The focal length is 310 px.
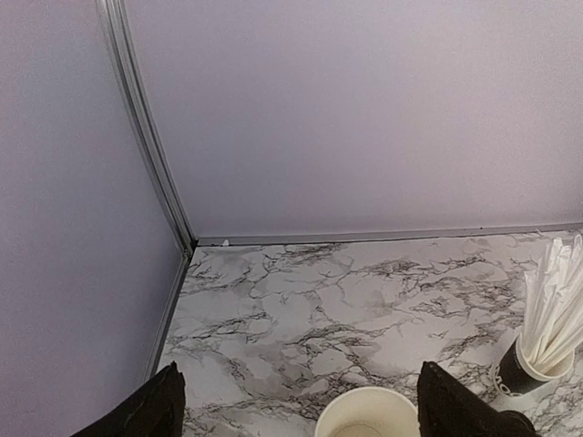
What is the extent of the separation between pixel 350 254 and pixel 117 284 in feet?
1.337

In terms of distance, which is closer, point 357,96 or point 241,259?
point 357,96

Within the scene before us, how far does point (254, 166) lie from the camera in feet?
1.759

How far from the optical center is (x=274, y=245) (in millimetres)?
602

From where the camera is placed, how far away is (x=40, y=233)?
0.270 metres

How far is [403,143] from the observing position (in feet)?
1.611

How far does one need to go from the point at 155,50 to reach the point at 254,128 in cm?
21.5

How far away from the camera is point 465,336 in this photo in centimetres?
40.9

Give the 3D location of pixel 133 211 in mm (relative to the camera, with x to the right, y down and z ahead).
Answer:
(-281, -23, 477)

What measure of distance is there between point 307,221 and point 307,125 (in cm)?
20.2

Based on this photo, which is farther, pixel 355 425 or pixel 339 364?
pixel 339 364

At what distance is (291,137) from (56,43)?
0.392 metres

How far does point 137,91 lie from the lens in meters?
0.438

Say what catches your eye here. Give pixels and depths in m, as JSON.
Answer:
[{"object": "top lidless white cup", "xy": [369, 415], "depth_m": 0.261}]

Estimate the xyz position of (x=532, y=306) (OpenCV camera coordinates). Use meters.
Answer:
(0.234, 0.081, 0.238)

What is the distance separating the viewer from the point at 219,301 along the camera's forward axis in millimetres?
507

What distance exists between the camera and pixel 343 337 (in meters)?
0.439
